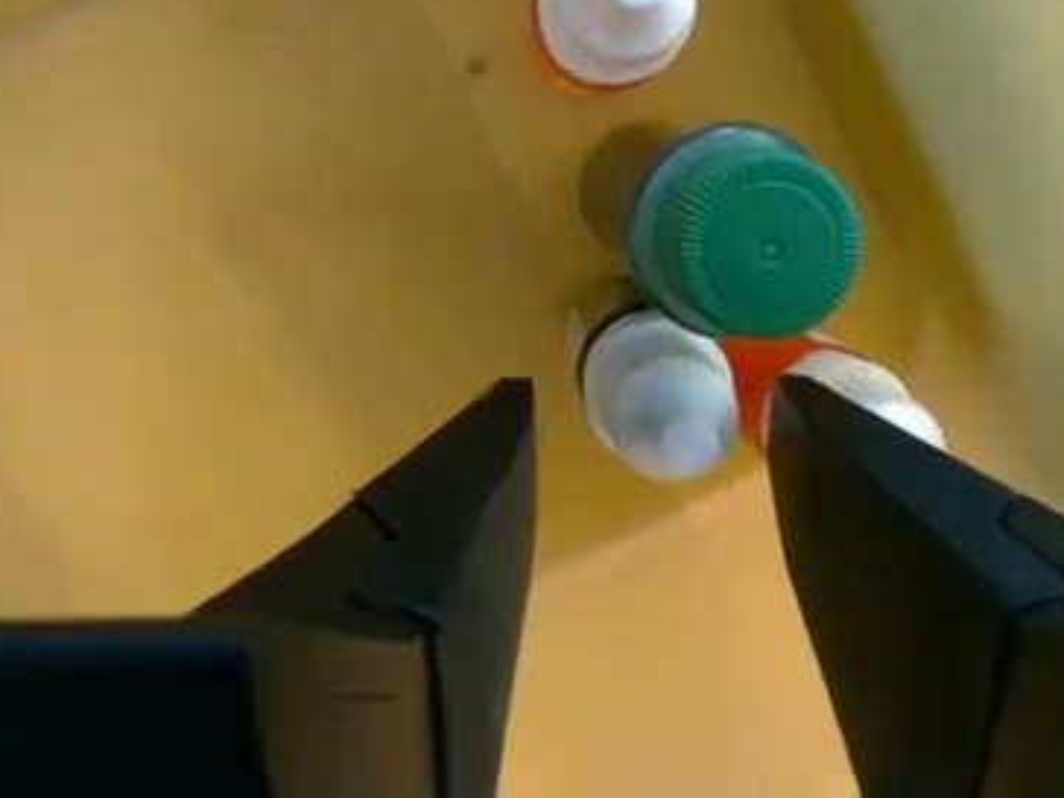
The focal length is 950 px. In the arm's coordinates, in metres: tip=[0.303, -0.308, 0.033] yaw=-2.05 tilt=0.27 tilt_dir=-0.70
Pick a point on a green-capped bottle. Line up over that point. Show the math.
Green-capped bottle: pixel (743, 238)
Spot straight below the gripper: (671, 429)
Offset right in the image ≈ 0.001 m
Offset up in the image ≈ 0.024 m
Image right, in the arm's axes = (cos(yaw), sin(yaw)) = (cos(-2.05), sin(-2.05)) = (-0.461, -0.887)
Image up, in the arm's axes = (-sin(yaw), cos(yaw)) = (0.887, -0.461)
Move = offset right · image right + offset up · image up = 0.001 · (-0.461, -0.887) + 0.024 · (0.887, -0.461) = (0.021, -0.012) m
New position = tip + move = (0.303, -0.308) + (0.021, -0.012) = (0.324, -0.320) m
Distance to move = √(0.021² + (-0.012)²) = 0.024 m
Lined up before the move (within 0.02 m)? 0.024 ≥ 0.02, so no
